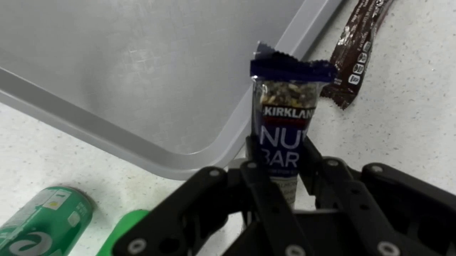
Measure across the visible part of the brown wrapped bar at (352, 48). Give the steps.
Physical span: about 2.6 cm
Edges: (337, 43), (370, 55)
Span in the image = sqrt((370 - 337)^2 + (55 - 43)^2) = 35 px
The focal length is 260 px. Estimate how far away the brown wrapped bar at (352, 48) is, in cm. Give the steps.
Distance from the camera = focal length * physical span / span in the image = 260 * 2.6 / 35 = 19.3 cm
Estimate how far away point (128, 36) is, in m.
0.210
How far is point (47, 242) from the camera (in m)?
0.202
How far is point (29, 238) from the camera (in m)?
0.195
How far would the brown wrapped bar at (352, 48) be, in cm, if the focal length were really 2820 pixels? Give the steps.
Distance from the camera = focal length * physical span / span in the image = 2820 * 2.6 / 35 = 209.5 cm
